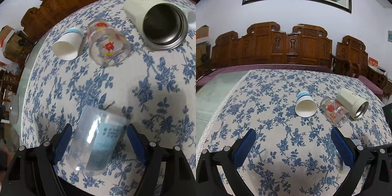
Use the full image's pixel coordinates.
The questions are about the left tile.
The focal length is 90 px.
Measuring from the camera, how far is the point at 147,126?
0.110 m

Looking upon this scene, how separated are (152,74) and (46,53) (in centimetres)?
44.2

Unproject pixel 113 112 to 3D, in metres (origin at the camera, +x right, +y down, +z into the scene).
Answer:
(0.023, 0.023, 0.140)

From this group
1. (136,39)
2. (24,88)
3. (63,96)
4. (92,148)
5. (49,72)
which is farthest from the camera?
(24,88)

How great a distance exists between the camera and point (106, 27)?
11.6cm

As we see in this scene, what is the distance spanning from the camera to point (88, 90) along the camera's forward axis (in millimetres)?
174

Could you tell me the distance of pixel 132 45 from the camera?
15.1 cm

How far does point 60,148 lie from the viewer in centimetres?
6.8

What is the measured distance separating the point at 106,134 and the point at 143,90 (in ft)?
0.278

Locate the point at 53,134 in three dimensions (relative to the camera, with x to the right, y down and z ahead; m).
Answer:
(-0.111, 0.088, 0.197)

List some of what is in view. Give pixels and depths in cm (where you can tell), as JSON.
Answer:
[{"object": "pale blue label", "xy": [98, 140], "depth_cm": 8.4}, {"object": "small white cup", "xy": [193, 18]}, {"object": "blue band", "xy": [76, 30]}, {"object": "blue-flowered tablecloth", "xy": [168, 93], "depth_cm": 10.5}, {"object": "cream steel-lined mug", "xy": [163, 24]}]

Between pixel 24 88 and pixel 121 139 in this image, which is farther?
pixel 24 88

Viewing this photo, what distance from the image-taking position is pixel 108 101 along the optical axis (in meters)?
0.148

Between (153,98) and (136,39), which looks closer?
(153,98)

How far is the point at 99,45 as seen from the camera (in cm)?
17.0

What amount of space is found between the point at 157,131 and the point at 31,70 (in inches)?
25.03

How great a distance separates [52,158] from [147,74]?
0.156m

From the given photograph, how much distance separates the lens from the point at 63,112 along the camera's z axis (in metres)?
0.193
